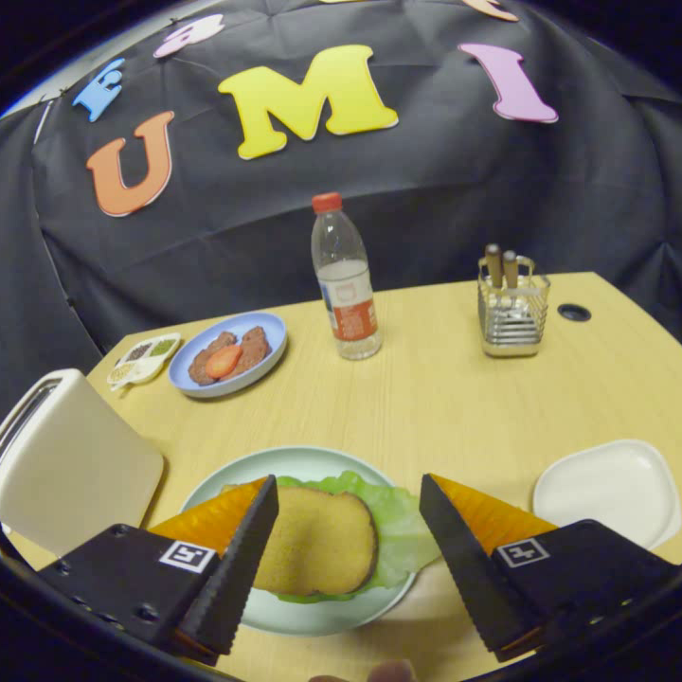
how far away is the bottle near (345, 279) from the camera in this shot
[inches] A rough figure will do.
14 in

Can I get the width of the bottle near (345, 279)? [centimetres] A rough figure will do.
6 cm

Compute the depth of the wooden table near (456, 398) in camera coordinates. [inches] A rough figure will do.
12 in

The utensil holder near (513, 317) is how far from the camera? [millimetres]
328 mm

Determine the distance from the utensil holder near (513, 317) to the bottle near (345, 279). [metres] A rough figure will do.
0.21 m

